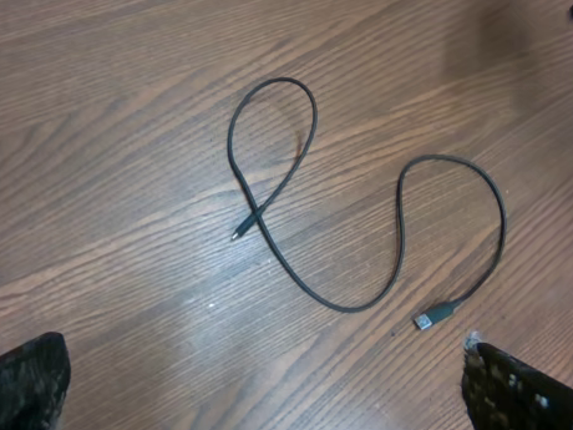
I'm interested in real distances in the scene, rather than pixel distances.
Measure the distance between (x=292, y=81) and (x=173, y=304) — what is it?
25.6 centimetres

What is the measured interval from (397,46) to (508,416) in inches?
18.43

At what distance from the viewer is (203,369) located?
13.35 inches

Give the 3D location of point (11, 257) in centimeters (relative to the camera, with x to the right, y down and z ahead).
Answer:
(-22.6, 3.5, 32.3)

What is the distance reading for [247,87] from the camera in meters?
0.415

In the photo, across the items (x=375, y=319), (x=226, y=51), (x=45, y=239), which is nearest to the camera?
(x=45, y=239)

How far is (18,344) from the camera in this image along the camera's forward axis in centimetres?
30.9

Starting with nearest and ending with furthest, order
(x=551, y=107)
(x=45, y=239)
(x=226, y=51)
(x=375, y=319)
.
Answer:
(x=45, y=239) < (x=375, y=319) < (x=226, y=51) < (x=551, y=107)

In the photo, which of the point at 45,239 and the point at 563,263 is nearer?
the point at 45,239

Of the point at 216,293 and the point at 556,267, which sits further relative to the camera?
the point at 556,267

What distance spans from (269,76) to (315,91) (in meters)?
0.052

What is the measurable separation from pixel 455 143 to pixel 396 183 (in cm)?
9.4

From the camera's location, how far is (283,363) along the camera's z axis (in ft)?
1.171

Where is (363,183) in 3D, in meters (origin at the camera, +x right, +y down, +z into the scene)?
(0.078, -0.032, 0.420)

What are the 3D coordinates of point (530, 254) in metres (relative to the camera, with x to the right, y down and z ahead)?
(0.265, 0.044, 0.449)

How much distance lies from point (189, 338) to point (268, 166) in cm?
17.5

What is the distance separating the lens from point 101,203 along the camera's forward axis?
351 mm

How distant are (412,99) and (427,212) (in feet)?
0.435

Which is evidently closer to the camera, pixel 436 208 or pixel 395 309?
pixel 395 309

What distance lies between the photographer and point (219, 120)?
39.8 cm

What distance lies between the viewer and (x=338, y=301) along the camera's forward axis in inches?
15.08

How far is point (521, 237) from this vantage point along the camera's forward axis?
0.452 metres

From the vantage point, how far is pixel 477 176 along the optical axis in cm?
45.8
